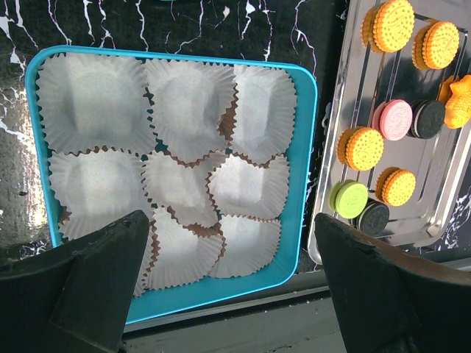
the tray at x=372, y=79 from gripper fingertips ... 24.4 centimeters
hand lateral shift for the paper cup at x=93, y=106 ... Left 10.0 centimeters
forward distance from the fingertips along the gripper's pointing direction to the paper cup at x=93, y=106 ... 8.7 centimeters
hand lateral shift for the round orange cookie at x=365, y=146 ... Right 13.9 centimeters
